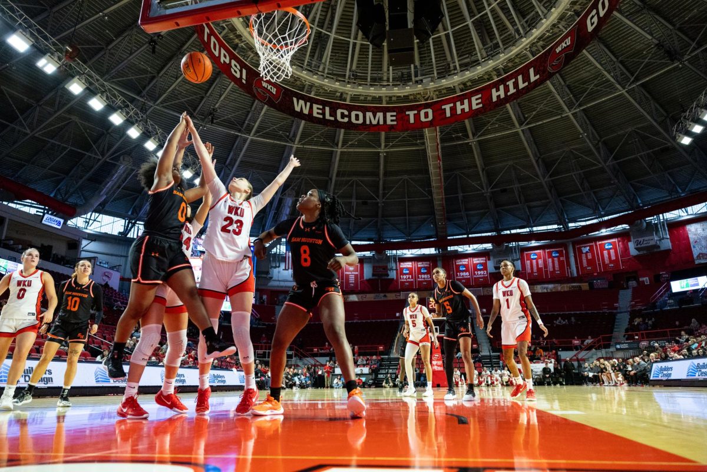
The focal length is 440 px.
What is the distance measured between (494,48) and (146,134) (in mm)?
15420

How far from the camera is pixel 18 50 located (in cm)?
1502

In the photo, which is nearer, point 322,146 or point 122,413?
point 122,413

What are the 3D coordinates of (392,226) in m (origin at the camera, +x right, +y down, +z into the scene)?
(2.93, -0.68, 32.66)

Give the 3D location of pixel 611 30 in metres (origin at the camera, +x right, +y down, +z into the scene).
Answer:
(10.28, -8.17, 17.42)

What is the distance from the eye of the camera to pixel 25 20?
1452 cm

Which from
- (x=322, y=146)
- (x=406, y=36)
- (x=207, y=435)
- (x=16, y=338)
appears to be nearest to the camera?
(x=207, y=435)

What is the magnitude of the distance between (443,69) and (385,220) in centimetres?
1423

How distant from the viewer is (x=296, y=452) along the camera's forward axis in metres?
1.88

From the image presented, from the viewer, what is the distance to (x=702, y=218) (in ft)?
90.3

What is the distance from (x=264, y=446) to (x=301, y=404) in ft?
14.0

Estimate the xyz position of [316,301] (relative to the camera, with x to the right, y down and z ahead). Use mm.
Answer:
(-335, 583, 3908)

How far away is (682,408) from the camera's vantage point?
4273mm

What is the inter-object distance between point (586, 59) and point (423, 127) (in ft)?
27.7

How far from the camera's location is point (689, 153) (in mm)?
22875

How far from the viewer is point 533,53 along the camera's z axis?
57.1 feet

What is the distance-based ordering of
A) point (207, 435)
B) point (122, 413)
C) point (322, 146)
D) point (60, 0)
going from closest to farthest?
point (207, 435)
point (122, 413)
point (60, 0)
point (322, 146)

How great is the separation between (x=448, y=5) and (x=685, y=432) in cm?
1832

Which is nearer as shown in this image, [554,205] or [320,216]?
[320,216]

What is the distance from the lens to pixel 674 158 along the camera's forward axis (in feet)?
79.4

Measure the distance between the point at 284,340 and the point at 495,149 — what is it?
2302 centimetres

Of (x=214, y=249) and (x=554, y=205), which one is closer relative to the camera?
(x=214, y=249)

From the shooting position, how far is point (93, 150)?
74.0 ft
